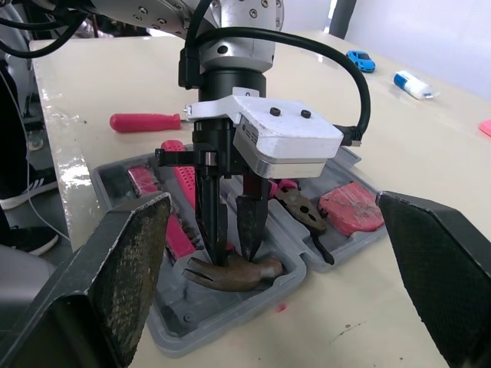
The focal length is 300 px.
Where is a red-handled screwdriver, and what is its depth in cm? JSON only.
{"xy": [145, 120], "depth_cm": 38.3}
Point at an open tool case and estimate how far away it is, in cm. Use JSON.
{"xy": [176, 326], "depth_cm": 19.2}
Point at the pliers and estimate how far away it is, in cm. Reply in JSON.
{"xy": [296, 208], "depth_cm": 28.0}
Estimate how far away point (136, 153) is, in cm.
34.8
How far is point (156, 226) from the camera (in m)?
0.088
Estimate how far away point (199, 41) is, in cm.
18.7
